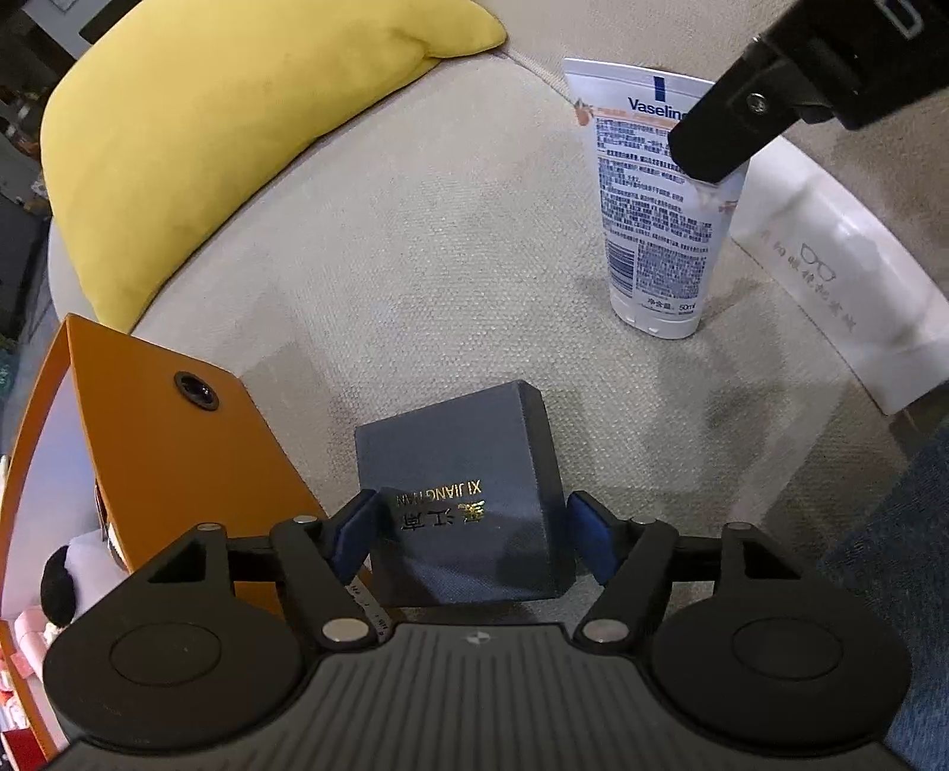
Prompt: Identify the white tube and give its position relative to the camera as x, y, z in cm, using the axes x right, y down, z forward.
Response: (6.0, -4.1, 13.0)

